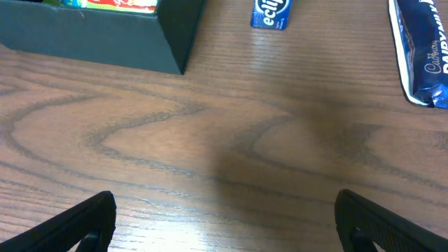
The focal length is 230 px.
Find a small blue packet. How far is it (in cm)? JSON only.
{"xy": [274, 22], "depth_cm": 23.3}
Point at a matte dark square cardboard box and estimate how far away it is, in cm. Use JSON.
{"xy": [138, 40], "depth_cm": 18.9}
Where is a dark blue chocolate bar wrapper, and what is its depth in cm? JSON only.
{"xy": [416, 22], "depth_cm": 21.4}
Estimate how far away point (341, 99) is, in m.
0.211
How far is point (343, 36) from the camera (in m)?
0.234
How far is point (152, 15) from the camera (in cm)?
15.9
